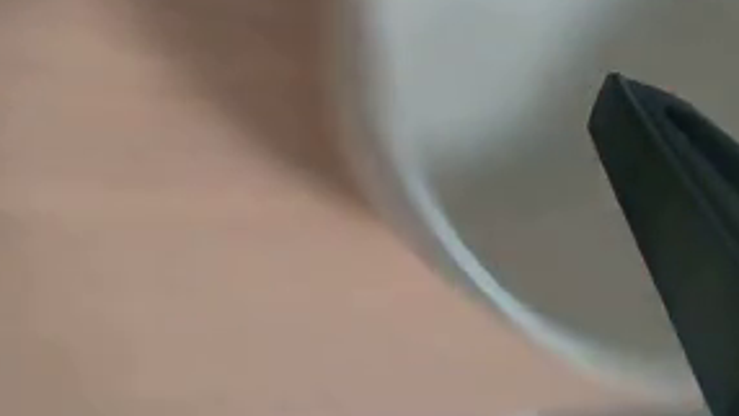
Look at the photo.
camera to the point at (83, 197) distance pls
Answer in inches.
8.3
Depth to the point at (303, 306), please. Answer in inches.
9.3
Tell me the distance between the camera and the point at (107, 195). Answer in inches.
8.4
Based on this photo, what's the distance between the point at (226, 290) and the point at (321, 208), in inches?
1.4
What's the depth of the point at (409, 363) in this frame, in inches?
9.9
How far does the point at (471, 406) lie from the point of view of this shot, in inches?
10.2
what is distance between the point at (83, 197) and the point at (471, 406)
Answer in inches.
5.0
From the camera's point of view, is the point at (321, 208) more than 5 inches away? Write 1 for yes and 0 for no.
1
